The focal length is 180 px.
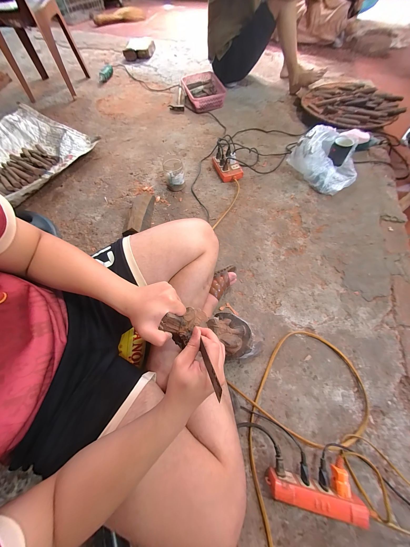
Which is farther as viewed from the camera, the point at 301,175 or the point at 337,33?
the point at 337,33

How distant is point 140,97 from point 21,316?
5.139ft

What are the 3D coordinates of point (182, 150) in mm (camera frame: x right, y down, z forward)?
(-121, -669, 998)

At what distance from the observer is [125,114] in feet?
3.74

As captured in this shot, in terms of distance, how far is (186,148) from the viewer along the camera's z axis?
101.1 cm

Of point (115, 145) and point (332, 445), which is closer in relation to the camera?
point (332, 445)

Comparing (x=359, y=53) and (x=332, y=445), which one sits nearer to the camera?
(x=332, y=445)

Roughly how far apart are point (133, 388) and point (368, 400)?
611 mm

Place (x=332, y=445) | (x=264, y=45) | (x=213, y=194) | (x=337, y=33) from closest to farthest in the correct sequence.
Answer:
(x=332, y=445) → (x=213, y=194) → (x=264, y=45) → (x=337, y=33)

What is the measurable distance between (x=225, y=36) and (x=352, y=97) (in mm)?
769

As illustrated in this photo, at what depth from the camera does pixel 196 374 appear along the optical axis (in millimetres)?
255

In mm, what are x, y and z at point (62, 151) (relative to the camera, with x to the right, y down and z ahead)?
(-709, -610, 913)

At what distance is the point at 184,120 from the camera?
3.658ft

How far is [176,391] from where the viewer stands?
25.5cm

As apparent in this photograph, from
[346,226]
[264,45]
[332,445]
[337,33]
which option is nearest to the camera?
[332,445]

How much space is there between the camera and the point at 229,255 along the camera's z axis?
2.395ft

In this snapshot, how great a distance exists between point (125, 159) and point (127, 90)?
0.69 metres

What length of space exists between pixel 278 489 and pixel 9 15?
2.06 meters

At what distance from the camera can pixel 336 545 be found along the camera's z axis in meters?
0.39

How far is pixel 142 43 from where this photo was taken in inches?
53.27

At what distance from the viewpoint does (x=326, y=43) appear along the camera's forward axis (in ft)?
4.51

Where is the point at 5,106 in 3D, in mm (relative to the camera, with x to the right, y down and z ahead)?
(-1156, -970, 1064)

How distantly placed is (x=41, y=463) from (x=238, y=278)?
62.8cm
